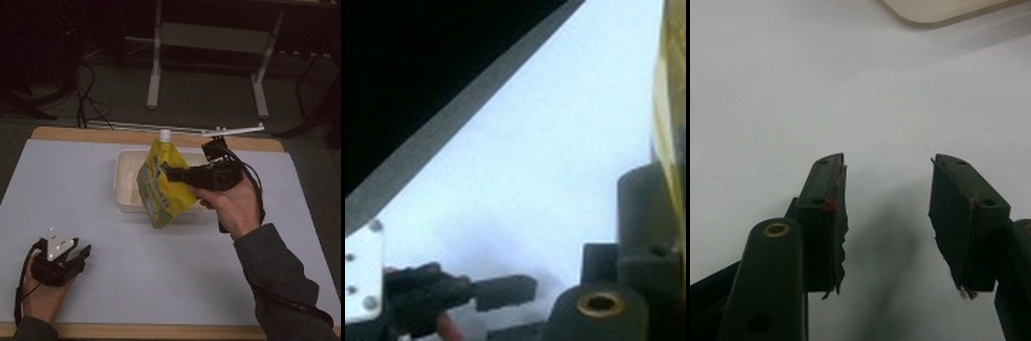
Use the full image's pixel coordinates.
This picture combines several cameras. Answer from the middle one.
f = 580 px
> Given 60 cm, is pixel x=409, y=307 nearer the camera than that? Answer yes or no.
Yes
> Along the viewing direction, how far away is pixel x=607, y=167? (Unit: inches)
17.5
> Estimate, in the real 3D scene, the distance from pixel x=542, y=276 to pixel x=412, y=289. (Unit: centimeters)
9.4
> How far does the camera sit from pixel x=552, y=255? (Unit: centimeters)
42.4
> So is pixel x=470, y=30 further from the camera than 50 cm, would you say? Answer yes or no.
Yes
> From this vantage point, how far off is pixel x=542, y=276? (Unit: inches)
16.4
